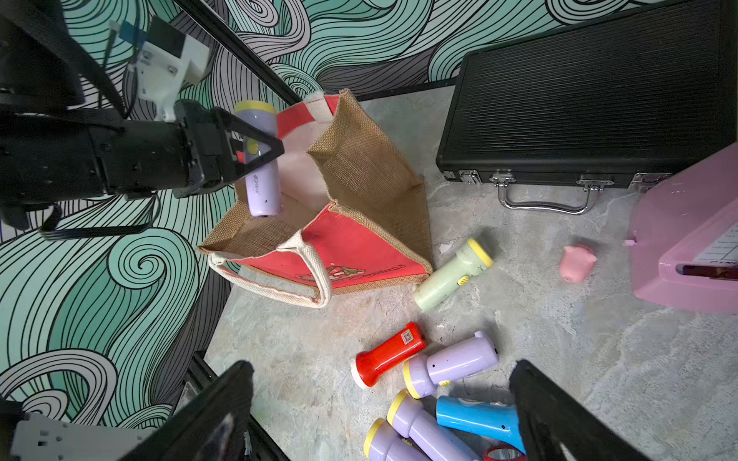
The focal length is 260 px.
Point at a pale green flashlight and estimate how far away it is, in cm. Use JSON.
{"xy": [470, 263], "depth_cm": 35.4}
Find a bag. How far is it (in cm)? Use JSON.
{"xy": [347, 241], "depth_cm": 30.6}
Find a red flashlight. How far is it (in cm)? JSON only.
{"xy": [373, 362], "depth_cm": 38.8}
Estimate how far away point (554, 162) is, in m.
0.32
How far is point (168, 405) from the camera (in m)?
0.66
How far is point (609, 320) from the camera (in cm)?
29.4
